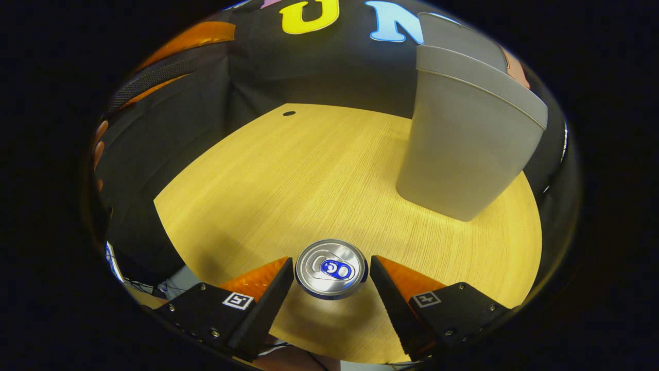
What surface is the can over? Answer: It is over a light wood-grain table.
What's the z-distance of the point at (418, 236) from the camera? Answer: Looks like 0.212 meters.
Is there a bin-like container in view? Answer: Yes, there is a grey bin-like container.
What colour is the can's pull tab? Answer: Blue.
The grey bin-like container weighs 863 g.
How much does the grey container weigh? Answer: 863 g.
